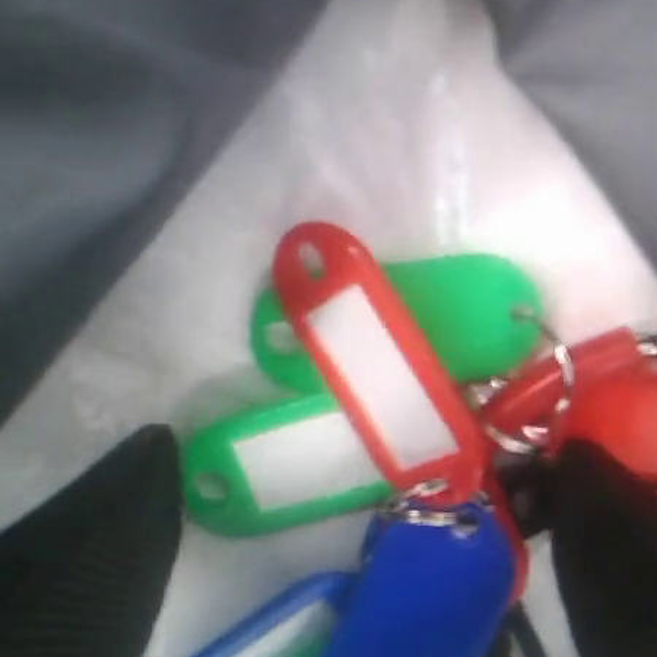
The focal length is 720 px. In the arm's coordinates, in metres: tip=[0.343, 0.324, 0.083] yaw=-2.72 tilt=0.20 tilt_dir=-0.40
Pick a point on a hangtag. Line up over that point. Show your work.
Hangtag: at (421, 431)
Going straight down, the gripper lands at: (368, 487)
Gap right in the picture ≈ 0.008 m
Gap up in the picture ≈ 0.012 m
Picture right, in the arm's axes = (cos(yaw), sin(yaw)) = (cos(-2.72), sin(-2.72)) = (-0.912, -0.409)
Picture up, in the arm's axes = (-sin(yaw), cos(yaw)) = (0.409, -0.912)
Move = gap right · picture right + gap up · picture up = 0.008 · (-0.912, -0.409) + 0.012 · (0.409, -0.912) = (-0.002, -0.014) m
Goal = tip + move = (0.343, 0.324) + (-0.002, -0.014) = (0.341, 0.310) m
Distance to move = √((-0.002)² + (-0.014)²) = 0.014 m
Lined up already (within 0.02 m)? 0.014 < 0.02, so yes
